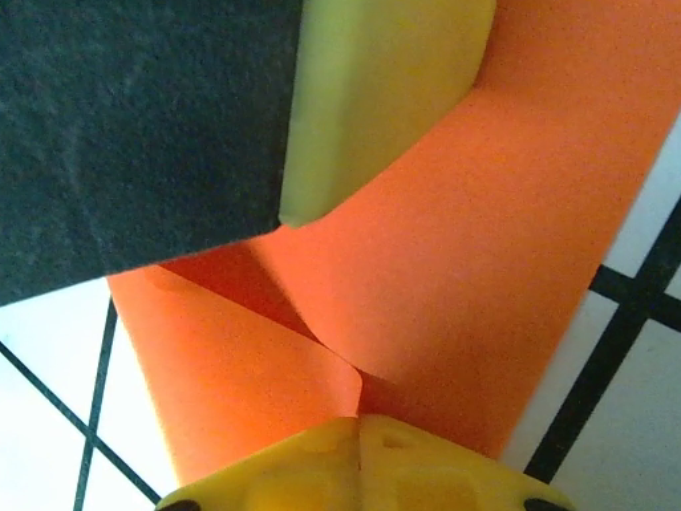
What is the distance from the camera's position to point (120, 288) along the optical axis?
128 mm

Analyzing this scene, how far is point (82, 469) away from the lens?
0.499 ft

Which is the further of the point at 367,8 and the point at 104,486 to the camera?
the point at 104,486

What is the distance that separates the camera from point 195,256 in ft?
0.370

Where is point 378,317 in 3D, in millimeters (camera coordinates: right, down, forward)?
(7, 11, 91)

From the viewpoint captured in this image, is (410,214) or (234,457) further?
(234,457)

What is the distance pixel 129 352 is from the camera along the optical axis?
0.131 m

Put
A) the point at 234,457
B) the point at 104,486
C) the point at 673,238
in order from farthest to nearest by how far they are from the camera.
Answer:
the point at 104,486, the point at 234,457, the point at 673,238

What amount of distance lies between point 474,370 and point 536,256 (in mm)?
21

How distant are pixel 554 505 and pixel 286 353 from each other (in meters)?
0.056

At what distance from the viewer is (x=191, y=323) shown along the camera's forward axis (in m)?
0.117

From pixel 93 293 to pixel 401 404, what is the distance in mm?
88

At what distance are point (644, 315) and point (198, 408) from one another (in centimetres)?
9.3

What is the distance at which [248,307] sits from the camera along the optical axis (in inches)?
4.21

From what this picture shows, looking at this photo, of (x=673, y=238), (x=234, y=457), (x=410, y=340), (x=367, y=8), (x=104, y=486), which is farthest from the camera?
(x=104, y=486)

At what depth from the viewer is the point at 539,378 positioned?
0.257 ft

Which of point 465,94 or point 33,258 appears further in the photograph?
point 465,94

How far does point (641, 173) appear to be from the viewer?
6.7 centimetres

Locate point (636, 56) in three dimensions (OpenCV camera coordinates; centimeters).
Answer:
(3.7, -2.5, 6.5)

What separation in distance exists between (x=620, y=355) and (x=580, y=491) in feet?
0.074

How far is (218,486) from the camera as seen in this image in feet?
0.223

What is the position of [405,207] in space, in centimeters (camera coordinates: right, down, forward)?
(1.1, -0.8, 8.5)

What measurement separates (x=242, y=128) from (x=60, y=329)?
0.408ft
